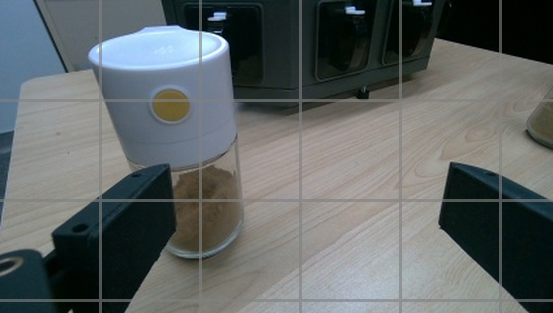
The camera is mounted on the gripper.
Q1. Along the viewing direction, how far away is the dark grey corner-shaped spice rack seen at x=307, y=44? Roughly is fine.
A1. About 0.31 m.

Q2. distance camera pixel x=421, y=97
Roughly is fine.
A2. The depth is 0.39 m.

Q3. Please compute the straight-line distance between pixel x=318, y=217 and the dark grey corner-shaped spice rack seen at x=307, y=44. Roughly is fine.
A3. About 0.20 m, straight-line.

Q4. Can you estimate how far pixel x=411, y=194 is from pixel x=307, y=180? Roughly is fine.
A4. It comes to 0.09 m.

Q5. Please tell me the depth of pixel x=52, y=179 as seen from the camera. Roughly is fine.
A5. About 0.25 m.

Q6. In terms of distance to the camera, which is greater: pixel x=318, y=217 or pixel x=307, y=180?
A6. Pixel x=307, y=180 is the farther one.

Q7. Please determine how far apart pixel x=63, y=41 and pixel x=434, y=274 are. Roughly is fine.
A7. Just about 1.67 m.

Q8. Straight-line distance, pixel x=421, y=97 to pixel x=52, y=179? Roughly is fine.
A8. Roughly 0.44 m in a straight line.

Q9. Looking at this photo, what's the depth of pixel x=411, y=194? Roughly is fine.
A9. Pixel x=411, y=194 sits about 0.23 m away.

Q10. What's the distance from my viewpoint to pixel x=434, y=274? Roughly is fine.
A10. 0.17 m or so.

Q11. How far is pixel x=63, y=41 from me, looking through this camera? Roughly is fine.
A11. Somewhere near 1.29 m.

